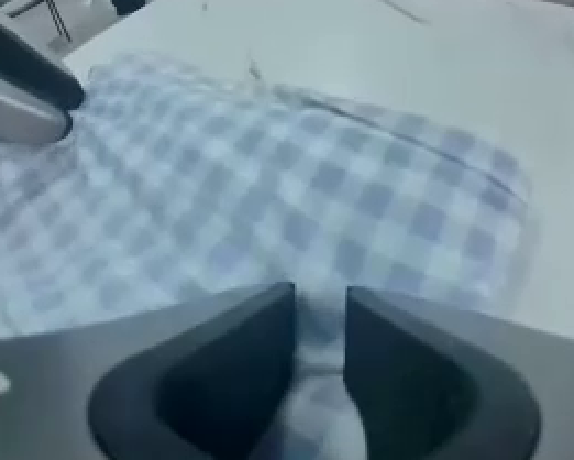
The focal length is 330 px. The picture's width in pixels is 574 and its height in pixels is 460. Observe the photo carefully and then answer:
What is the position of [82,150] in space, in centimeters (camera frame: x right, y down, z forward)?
(-13.4, -4.4, 19.8)

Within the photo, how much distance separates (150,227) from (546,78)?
0.291m

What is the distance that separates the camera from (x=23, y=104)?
0.499 feet

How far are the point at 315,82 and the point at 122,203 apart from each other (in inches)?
6.02

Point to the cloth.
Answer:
(302, 441)

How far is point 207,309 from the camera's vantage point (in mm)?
92

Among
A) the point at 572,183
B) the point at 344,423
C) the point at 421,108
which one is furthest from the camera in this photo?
the point at 421,108

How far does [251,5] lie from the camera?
1.047 ft

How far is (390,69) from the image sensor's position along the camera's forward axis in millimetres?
222

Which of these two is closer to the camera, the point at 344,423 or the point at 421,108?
the point at 344,423

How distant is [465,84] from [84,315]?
0.265 metres

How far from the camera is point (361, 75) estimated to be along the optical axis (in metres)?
0.221

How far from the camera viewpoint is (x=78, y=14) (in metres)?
2.601

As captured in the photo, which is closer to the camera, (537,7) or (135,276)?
(135,276)

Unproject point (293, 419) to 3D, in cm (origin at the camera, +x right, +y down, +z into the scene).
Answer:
(0.1, 6.7, 11.8)

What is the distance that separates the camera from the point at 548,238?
13.2cm

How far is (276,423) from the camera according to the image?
12.4 cm

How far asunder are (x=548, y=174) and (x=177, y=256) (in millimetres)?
195
